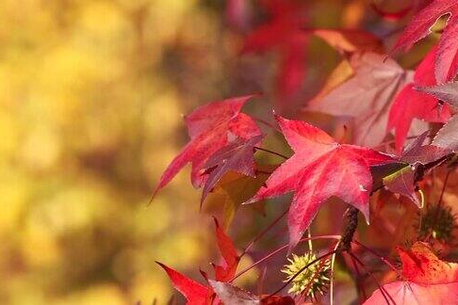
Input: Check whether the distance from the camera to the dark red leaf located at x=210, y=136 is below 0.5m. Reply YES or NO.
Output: NO
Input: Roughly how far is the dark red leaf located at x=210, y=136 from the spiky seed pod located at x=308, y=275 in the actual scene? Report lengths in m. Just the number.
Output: 0.133
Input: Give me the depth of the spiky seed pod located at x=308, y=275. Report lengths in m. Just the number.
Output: 1.031
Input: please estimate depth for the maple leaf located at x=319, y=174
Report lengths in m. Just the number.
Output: 0.961
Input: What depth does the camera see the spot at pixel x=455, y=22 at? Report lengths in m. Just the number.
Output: 0.955
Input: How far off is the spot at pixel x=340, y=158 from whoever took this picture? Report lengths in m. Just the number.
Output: 0.957
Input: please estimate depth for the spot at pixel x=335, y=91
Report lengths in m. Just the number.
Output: 1.207
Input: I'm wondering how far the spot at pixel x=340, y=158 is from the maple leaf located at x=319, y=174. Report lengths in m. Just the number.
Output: 0.018
